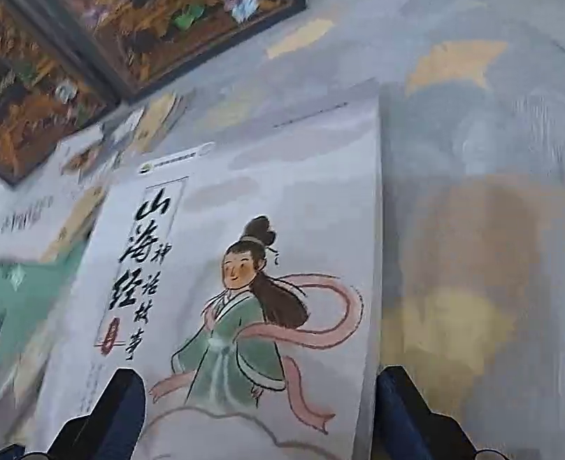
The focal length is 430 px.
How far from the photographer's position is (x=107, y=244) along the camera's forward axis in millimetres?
220

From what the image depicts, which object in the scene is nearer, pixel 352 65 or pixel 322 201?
pixel 322 201

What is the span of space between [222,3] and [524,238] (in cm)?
32.1

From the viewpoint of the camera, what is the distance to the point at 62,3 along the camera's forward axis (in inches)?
12.64

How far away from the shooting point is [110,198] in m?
0.250

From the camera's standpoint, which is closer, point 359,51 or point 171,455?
point 171,455

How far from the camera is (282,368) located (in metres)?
0.127

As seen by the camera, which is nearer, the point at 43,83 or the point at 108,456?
the point at 108,456

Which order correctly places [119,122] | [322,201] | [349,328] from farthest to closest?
1. [119,122]
2. [322,201]
3. [349,328]

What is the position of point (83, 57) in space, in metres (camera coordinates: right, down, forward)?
(-0.197, -0.179, 0.380)

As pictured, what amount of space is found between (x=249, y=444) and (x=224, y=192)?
116 millimetres

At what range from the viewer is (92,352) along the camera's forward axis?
0.174 metres

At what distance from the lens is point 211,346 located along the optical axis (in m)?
0.146

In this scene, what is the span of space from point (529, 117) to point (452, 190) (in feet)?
0.170

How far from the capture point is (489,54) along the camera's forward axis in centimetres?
18.8

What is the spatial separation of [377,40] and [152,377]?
0.227 metres

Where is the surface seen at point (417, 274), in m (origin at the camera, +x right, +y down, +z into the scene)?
(0.044, 0.014, 0.135)

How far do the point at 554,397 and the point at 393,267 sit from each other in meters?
0.068

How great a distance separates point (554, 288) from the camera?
110 mm

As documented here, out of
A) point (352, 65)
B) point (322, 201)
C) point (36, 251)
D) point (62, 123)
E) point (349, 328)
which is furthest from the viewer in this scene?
point (62, 123)

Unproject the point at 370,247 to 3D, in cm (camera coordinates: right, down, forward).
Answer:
(3.0, 0.6, 14.2)

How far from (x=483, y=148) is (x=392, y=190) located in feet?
0.134

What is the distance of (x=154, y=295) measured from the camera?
0.177m
